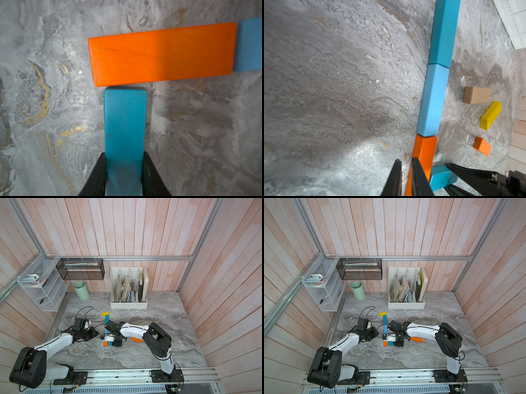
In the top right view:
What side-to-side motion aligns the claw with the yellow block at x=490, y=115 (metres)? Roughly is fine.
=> It's 0.21 m to the right.
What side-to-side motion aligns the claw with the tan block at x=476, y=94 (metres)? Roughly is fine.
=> It's 0.13 m to the right.
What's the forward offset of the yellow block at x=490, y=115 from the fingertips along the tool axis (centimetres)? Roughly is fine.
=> 16 cm in the pointing direction.
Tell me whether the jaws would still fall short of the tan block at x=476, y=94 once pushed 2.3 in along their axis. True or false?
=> true
